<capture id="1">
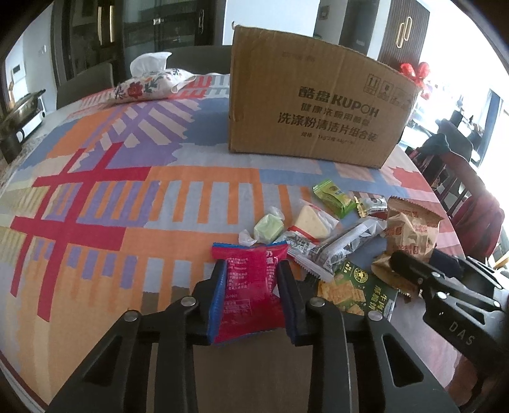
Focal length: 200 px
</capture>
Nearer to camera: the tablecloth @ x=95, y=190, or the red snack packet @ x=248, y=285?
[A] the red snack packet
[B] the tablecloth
[A] the red snack packet
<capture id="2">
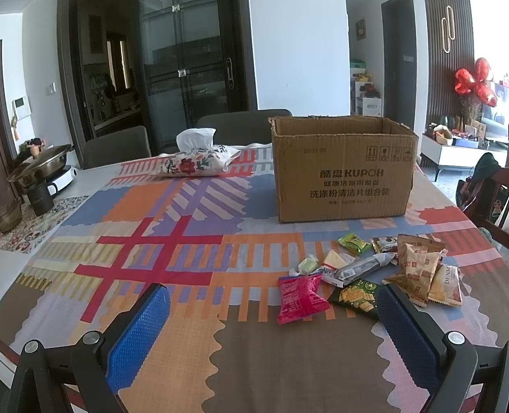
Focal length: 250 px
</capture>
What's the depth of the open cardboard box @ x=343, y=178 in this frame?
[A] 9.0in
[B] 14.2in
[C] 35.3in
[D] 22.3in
[B] 14.2in
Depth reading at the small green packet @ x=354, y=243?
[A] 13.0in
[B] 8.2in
[A] 13.0in
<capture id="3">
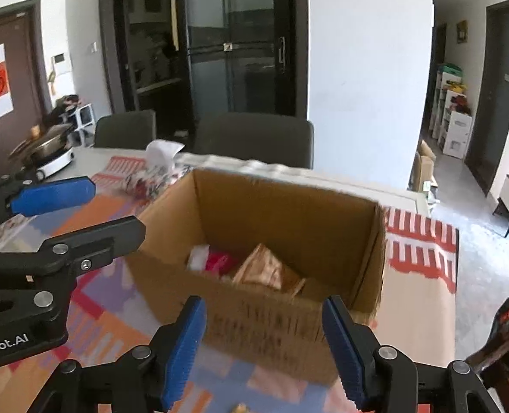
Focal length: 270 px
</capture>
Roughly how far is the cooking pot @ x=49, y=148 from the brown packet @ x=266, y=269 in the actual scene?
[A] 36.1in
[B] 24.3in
[A] 36.1in
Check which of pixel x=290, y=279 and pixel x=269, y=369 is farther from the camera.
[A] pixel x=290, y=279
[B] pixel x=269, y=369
[A] pixel x=290, y=279
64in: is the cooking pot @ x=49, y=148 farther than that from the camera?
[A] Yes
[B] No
[B] No
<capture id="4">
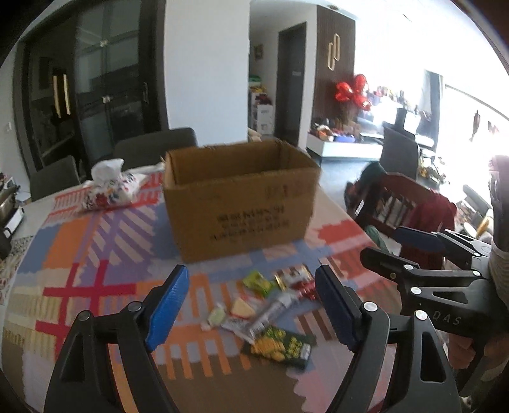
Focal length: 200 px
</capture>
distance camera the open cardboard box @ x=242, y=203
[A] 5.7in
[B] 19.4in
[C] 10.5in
[C] 10.5in
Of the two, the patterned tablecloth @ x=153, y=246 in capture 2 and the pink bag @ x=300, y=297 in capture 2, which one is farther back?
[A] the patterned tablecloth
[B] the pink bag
[A] the patterned tablecloth
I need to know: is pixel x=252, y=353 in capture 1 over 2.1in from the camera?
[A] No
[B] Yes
[B] Yes
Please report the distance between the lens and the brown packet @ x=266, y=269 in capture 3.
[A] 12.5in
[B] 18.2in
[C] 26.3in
[A] 12.5in
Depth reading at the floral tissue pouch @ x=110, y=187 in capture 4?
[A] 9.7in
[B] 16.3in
[B] 16.3in
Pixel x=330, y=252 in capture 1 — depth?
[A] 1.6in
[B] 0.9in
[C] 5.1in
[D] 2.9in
[C] 5.1in
